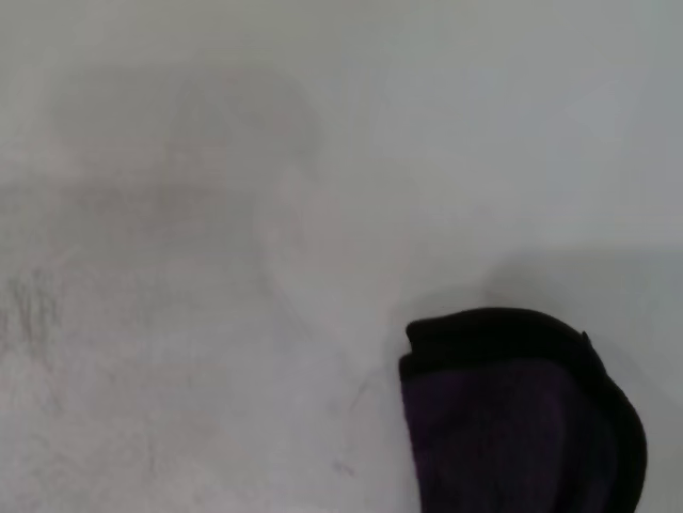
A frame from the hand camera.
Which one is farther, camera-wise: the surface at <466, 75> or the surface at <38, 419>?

surface at <466, 75>

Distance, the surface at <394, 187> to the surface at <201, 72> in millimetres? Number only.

95

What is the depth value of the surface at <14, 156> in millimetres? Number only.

266

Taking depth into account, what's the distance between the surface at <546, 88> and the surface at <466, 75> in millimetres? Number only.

35

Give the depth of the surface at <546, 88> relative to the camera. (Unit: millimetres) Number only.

279

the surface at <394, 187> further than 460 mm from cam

No.

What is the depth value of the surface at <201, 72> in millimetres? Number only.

272

